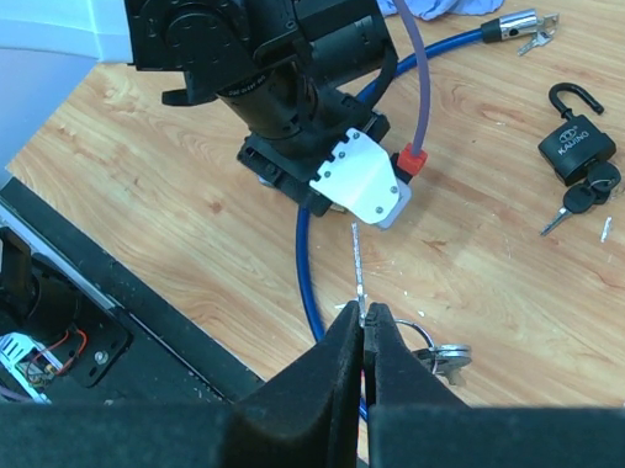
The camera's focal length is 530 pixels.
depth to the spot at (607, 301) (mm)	428
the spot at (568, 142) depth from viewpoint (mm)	471
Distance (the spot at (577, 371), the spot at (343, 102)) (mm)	300
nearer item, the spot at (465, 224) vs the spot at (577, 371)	spot at (577, 371)
